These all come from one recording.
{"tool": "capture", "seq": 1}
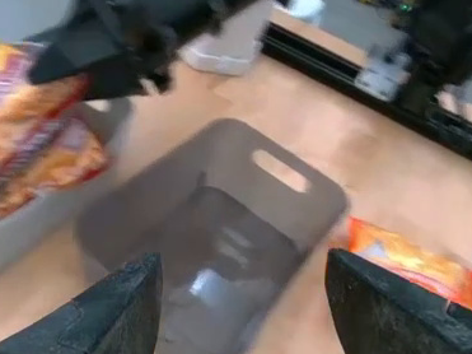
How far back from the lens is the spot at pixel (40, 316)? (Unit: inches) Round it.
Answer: 11
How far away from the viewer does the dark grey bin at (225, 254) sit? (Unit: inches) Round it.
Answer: 15
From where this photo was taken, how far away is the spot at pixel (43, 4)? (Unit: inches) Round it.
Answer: 89
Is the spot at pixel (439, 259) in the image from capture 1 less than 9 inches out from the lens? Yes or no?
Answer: no
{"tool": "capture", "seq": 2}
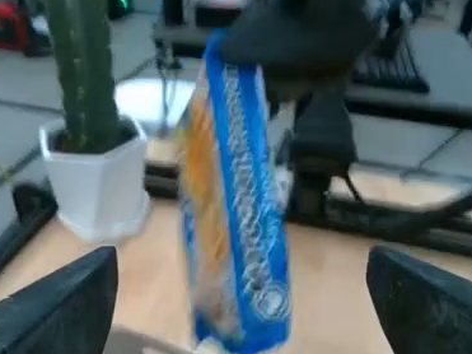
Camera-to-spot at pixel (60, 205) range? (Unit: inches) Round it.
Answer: 21
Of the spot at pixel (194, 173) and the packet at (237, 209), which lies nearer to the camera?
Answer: packet at (237, 209)
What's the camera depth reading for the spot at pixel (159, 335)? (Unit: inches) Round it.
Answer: 18
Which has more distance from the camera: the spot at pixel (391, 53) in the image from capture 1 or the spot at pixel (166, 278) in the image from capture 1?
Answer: spot at pixel (391, 53) in the image from capture 1
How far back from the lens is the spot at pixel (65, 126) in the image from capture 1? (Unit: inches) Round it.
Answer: 13
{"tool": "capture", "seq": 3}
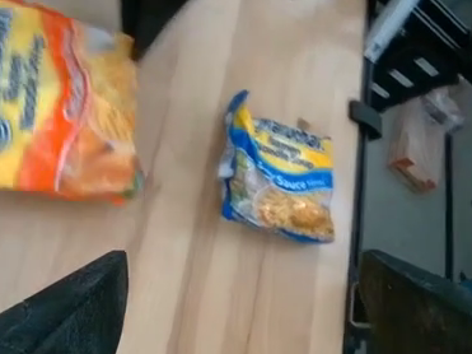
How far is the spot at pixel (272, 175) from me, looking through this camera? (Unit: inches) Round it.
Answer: 14
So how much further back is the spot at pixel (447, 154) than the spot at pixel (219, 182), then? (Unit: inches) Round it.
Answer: 75
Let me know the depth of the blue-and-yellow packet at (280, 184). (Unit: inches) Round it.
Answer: 14
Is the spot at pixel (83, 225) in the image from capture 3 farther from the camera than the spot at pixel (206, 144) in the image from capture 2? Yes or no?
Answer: yes
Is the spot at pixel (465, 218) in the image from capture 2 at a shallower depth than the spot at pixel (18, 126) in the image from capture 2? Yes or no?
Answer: yes
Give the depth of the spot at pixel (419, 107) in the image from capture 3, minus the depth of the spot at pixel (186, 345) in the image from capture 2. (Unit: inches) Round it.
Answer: 65
